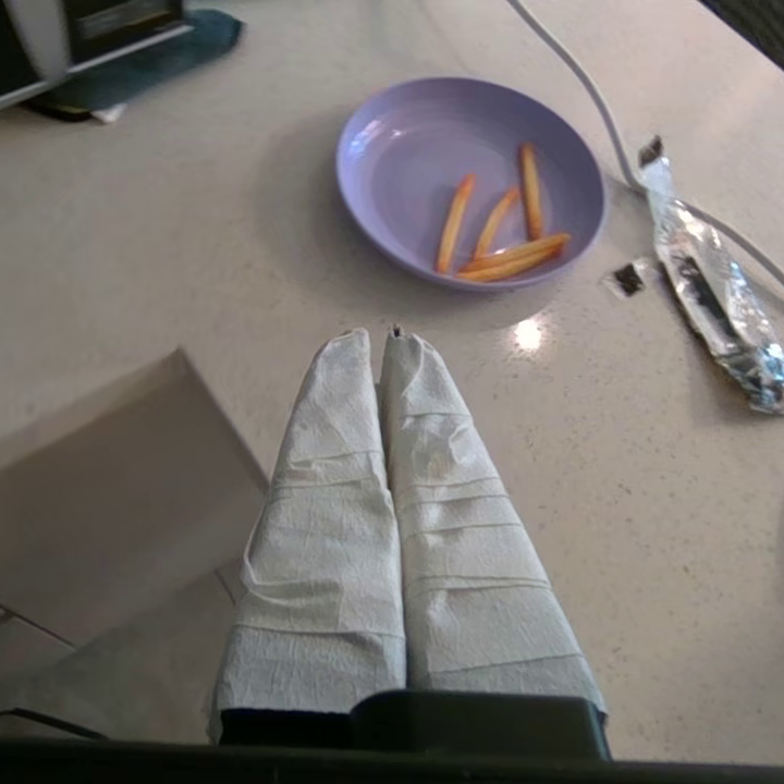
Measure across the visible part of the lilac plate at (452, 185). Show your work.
Physical size ~ 19.4 cm
Edges: (340, 185), (602, 185)
Size in pixels = 602 - 340 = 262 px
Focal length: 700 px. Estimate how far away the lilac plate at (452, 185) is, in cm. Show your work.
Depth = focal length * physical size / size in pixels = 700 * 19.4 / 262 = 51.8 cm
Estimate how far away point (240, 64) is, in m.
0.560
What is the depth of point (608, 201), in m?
0.497
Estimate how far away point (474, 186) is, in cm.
52.7
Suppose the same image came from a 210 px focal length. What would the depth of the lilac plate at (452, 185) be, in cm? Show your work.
Depth = focal length * physical size / size in pixels = 210 * 19.4 / 262 = 15.5 cm
